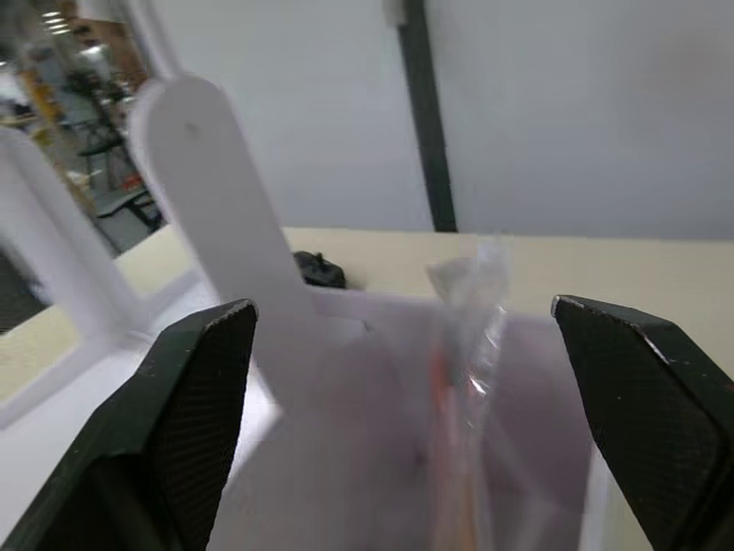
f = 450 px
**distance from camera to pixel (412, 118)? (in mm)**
731 mm

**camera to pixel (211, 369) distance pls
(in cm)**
7.4 cm

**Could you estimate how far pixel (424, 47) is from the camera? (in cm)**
63.8 cm

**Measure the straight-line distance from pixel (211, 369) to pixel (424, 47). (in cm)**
66.0 cm

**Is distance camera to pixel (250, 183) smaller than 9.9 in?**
yes

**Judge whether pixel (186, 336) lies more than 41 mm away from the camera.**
yes

